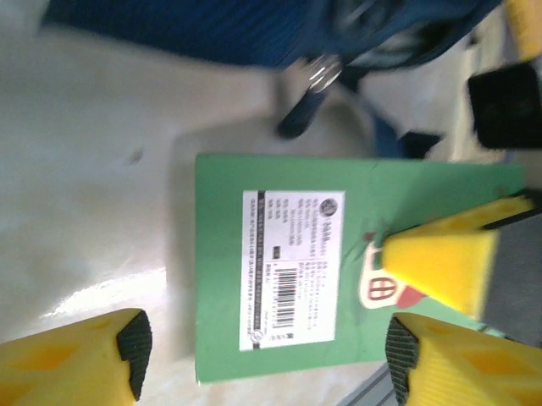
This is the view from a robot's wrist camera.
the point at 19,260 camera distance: 0.094m
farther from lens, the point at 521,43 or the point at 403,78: the point at 521,43
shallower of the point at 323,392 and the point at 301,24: the point at 301,24
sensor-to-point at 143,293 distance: 0.122m
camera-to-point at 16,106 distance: 0.088m
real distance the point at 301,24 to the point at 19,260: 0.107m
